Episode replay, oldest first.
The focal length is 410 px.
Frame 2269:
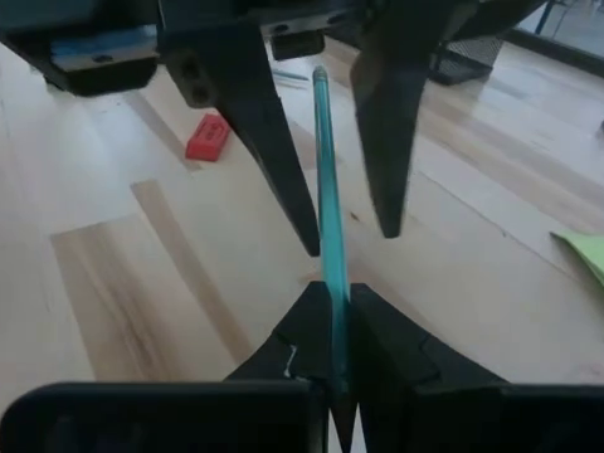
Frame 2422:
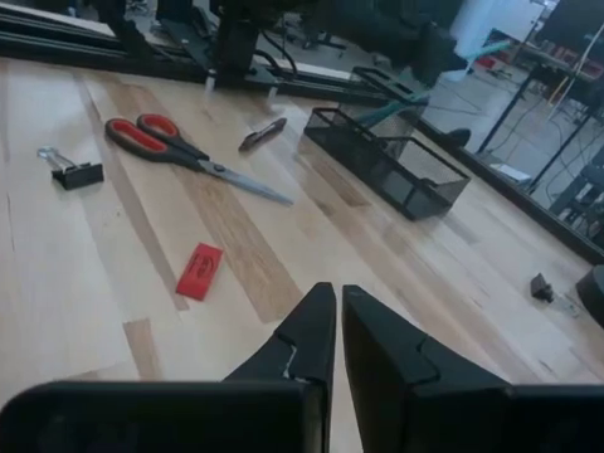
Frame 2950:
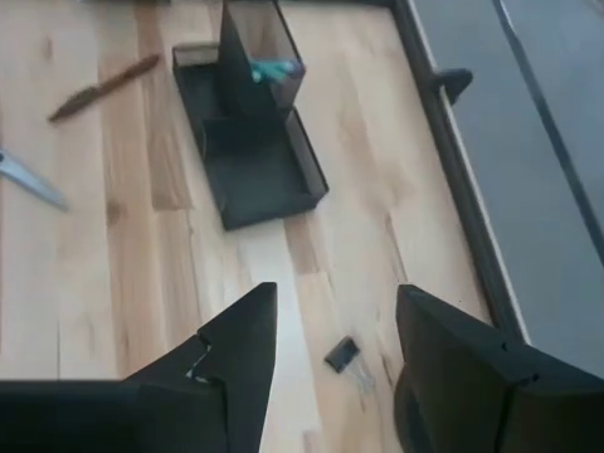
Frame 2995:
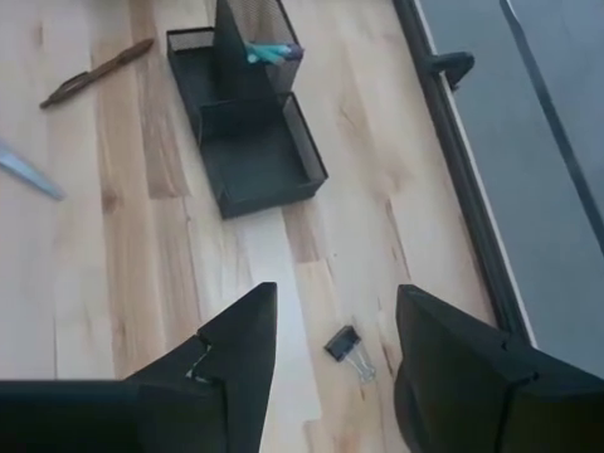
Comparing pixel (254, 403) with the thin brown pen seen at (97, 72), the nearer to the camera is pixel (254, 403).
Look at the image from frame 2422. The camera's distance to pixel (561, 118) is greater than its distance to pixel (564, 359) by 275 cm.
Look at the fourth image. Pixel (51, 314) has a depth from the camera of 35 cm.
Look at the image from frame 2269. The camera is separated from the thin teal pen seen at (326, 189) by 14 cm.
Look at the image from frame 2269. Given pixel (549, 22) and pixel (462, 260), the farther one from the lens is pixel (549, 22).
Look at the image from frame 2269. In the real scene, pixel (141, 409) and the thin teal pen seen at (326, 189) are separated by 11 cm, point to point.
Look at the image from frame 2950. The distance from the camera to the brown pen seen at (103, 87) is 43 cm.
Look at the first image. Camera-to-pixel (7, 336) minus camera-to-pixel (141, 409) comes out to 11 cm.
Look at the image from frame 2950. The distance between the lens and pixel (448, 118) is 54 cm.
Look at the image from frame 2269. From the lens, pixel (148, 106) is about 30 cm away.
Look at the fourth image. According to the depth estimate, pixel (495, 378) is 6 cm from the camera.
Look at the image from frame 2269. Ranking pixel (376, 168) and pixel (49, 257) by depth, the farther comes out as pixel (49, 257).
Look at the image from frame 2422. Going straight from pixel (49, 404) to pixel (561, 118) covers 379 cm.
